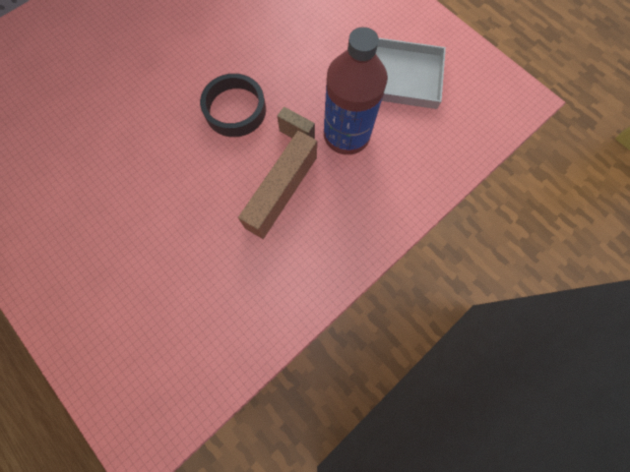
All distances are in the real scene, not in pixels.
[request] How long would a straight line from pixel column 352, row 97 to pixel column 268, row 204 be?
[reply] 157 mm
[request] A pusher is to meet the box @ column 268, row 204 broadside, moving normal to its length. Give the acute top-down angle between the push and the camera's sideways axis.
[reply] 29°
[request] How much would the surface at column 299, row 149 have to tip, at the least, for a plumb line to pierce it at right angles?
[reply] 0°
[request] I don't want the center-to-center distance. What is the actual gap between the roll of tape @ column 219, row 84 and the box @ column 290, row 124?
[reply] 30 mm
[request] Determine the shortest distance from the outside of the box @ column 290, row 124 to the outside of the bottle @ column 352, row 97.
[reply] 13 mm
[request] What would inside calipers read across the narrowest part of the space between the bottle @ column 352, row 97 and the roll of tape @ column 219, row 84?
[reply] 90 mm
